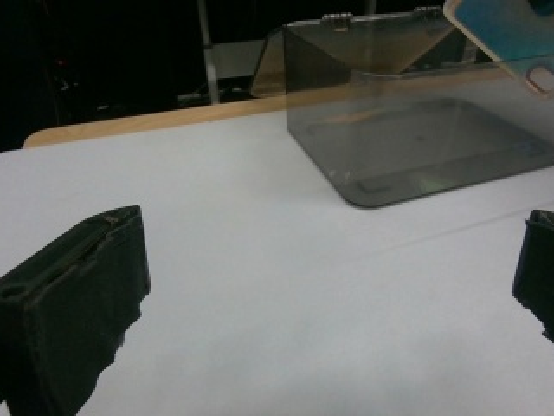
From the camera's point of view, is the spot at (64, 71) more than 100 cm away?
Yep
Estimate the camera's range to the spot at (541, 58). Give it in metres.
0.239
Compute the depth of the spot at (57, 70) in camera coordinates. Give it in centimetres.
163.4
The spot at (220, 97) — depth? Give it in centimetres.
171.5
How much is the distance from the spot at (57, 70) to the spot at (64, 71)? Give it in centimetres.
3.2
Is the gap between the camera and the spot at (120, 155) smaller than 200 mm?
Nope
